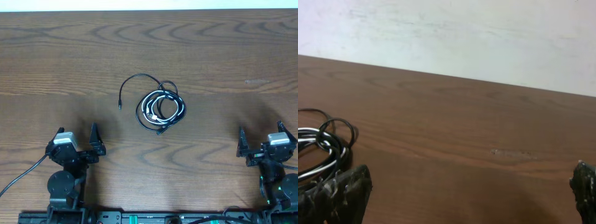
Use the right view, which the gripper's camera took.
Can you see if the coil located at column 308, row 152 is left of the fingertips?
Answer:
yep
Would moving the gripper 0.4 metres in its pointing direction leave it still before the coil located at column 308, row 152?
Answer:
nope
